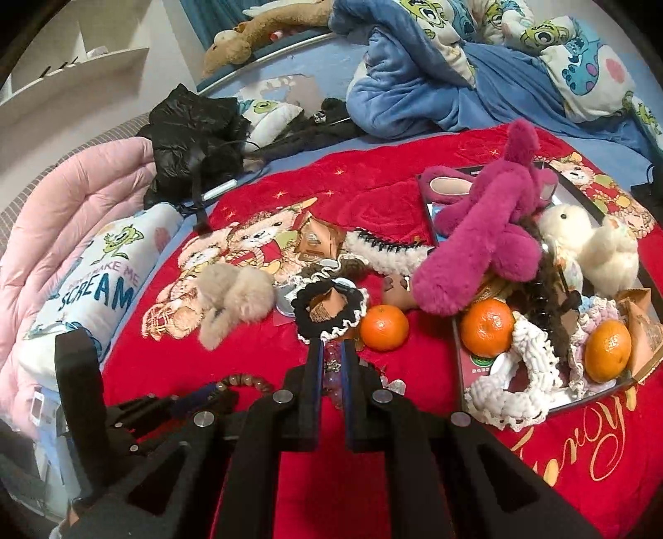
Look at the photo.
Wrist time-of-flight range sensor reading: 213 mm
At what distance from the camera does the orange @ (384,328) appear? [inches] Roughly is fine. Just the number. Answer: 7
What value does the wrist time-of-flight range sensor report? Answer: 213 mm
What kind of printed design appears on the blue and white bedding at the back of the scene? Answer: The bedding is printed with cartoon characters, including green ones.
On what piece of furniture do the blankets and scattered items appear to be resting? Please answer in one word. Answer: Bed
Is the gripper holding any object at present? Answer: No, the gripper does not appear to be holding anything.
